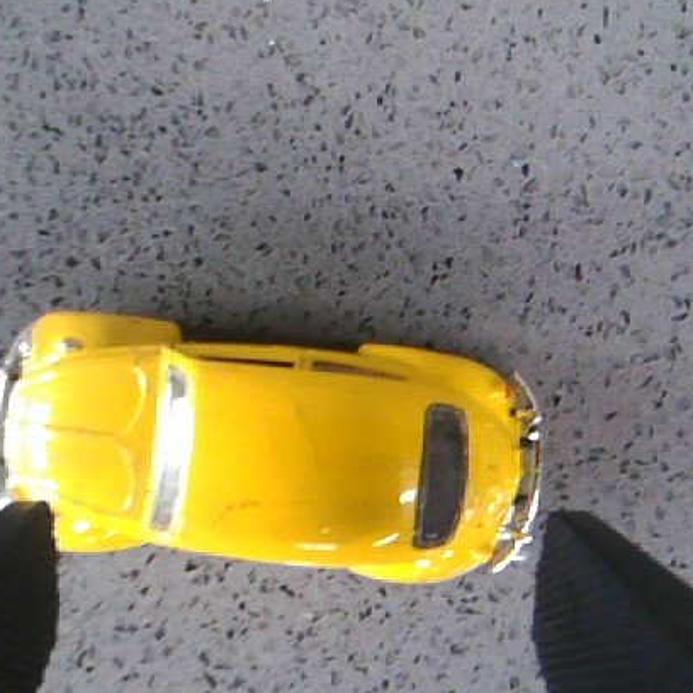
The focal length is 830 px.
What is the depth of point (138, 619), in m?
0.188
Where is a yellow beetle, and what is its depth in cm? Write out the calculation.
Position in the image: (381, 461)
Opposite edges: (254, 559), (273, 345)
Span in pixels = sqrt((273 - 254)^2 + (559 - 345)^2) = 215 px
True span ≈ 4.2 cm
Distance = focal length * true span / span in pixels = 830 * 4.2 / 215 = 16.2 cm
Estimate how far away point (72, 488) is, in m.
0.160
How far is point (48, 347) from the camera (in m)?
0.169
